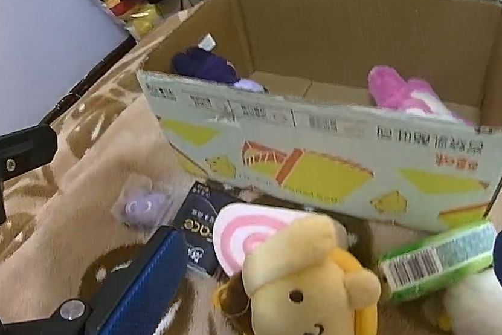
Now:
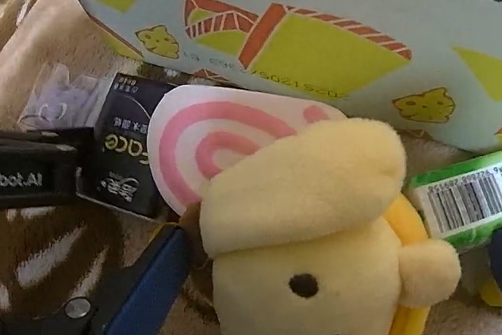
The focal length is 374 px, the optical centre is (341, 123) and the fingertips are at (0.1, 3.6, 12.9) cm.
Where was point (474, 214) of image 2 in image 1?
[417, 276]
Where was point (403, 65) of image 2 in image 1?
[370, 179]
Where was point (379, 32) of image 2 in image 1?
[354, 162]
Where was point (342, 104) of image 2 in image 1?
[337, 206]
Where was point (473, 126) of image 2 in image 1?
[421, 213]
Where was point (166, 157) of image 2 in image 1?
[224, 243]
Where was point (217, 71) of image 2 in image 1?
[260, 186]
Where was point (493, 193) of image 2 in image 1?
[430, 262]
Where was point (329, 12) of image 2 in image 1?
[325, 152]
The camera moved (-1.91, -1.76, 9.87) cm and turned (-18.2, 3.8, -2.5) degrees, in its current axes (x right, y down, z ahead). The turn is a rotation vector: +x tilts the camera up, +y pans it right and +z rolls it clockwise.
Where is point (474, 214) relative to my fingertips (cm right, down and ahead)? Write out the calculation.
Match in image 1: (417, 276)
Lens distortion: noticeable, but triangulation still works here
With the camera's turn undone = (417, 276) rotated by (18.2, -3.8, 2.5) degrees = (383, 151)
Disparity in x = 383 − 474 = -91 px
Pixels from centre = 383 − 341 = 42 px
Depth = (focal length × move right − pixels from centre × move ahead) ÷ disparity = (374 × (-1.91) − 42 × 9.87) ÷ (-91) = (-714.34 − 414.54) ÷ (-91) = -1128.88 ÷ (-91) = 12.4 cm
Right of the camera ≈ 4.7 cm
Down from the camera ≈ 3.2 cm
From the fingertips = (right, down, depth) − fingertips = (4.7, 3.2, 12.4) − (0.1, 3.6, 12.9) = (4.6, -0.4, -0.5) cm
Is that point where the fingertips would close? maybe
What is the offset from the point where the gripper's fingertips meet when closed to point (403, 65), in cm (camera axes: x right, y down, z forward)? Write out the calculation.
Match in image 1: (370, 179)
Lens distortion: small
With the camera's turn undone = (370, 179) rotated by (18.2, -3.8, 2.5) degrees = (345, 60)
Disparity in x = 345 − 403 = -58 px
Pixels from centre = 345 − 341 = 4 px
Depth = (focal length × move right − pixels from centre × move ahead) ÷ disparity = (374 × (-1.91) − 4 × 9.87) ÷ (-58) = (-714.34 − 39.48) ÷ (-58) = -753.82 ÷ (-58) = 13.0 cm
Right of the camera = (x − centre x) × depth ÷ focal length = (403 − 341) × 13.0 ÷ 374 = 2.2 cm
Down from the camera = (y − centre y) × depth ÷ focal length = (65 − 123) × 13.0 ÷ 374 = -2.0 cm
From the fingertips = (right, down, depth) − fingertips = (2.2, -2.0, 13.0) − (0.1, 3.6, 12.9) = (2.1, -5.6, 0.1) cm
Is that point where the fingertips would close? no
